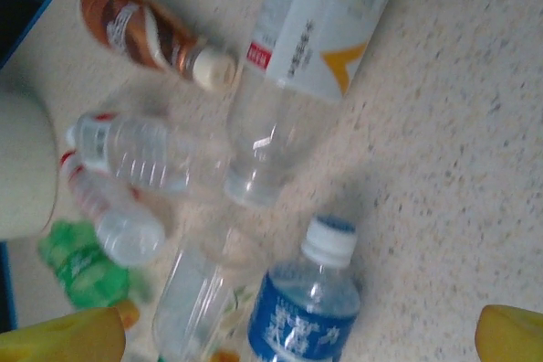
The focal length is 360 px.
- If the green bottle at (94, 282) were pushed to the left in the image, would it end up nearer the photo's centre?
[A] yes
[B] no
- [B] no
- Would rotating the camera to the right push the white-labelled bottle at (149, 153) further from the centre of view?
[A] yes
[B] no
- [A] yes
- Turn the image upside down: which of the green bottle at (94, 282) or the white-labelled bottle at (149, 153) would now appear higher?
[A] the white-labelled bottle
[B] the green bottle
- [B] the green bottle
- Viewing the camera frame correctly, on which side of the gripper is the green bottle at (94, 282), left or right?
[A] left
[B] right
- [A] left
